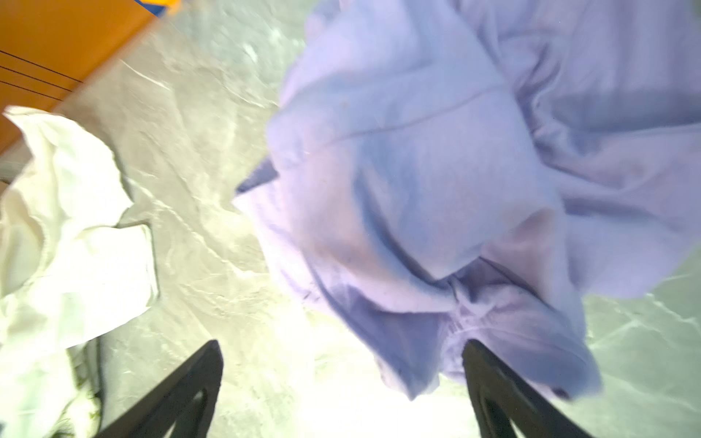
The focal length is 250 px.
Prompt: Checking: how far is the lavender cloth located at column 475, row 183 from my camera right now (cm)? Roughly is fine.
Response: 10 cm

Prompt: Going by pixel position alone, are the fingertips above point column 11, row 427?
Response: yes

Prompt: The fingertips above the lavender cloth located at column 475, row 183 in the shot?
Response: no

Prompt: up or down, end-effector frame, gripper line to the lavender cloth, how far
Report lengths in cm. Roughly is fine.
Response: 5 cm up

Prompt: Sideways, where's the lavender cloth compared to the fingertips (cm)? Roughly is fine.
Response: 6 cm to the right

